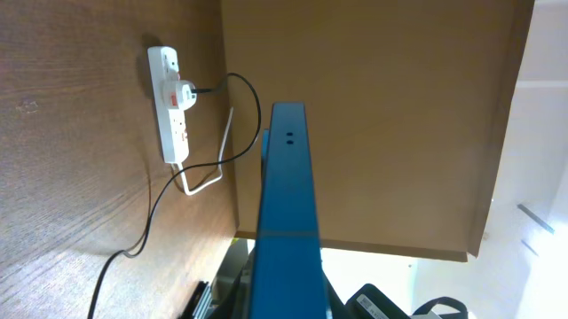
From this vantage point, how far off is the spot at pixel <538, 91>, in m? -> 2.205 meters
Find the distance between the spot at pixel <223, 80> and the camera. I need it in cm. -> 83.5 centimeters
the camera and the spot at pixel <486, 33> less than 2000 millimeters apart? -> Yep
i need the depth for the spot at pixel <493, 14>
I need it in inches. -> 28.2 inches
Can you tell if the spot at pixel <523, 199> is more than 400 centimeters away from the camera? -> Nope
